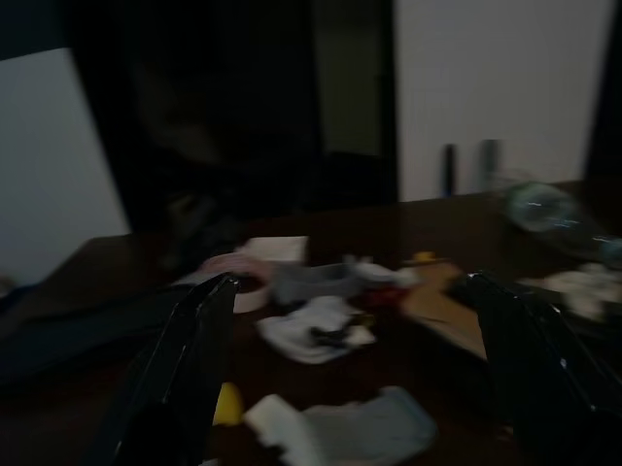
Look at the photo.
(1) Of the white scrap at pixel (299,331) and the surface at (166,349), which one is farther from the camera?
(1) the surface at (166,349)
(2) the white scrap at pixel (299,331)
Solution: (2)
